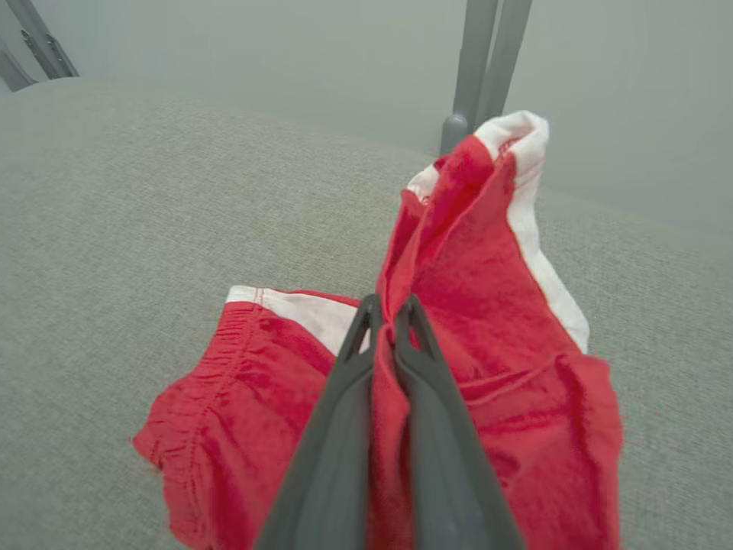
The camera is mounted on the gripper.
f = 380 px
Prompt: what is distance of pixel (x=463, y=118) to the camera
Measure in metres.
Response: Roughly 0.586 metres from the viewpoint.

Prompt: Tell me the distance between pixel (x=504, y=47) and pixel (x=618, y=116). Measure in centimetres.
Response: They're about 17.3 centimetres apart.

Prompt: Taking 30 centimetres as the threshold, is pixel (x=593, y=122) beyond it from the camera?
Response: Yes.

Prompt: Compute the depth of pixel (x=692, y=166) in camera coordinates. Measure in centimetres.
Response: Depth: 47.7 centimetres.

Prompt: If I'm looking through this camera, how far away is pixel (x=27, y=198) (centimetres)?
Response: I'd estimate 31.0 centimetres.

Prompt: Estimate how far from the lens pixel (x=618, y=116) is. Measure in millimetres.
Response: Looks like 474 millimetres.

